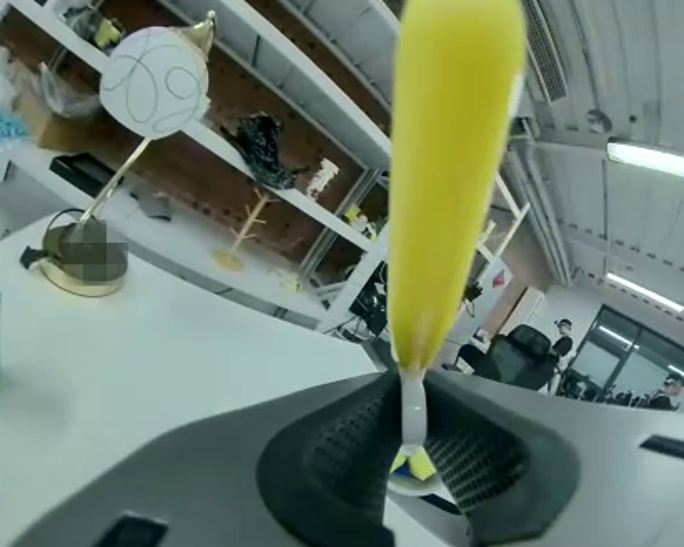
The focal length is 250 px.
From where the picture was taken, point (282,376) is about 1.6 ft away.
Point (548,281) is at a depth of 13.7 ft.
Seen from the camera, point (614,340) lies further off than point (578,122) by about 5.3 ft.
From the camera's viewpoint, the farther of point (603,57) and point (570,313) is point (570,313).
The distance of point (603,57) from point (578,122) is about 2.5 ft.
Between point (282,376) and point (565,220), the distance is 14.0 ft.
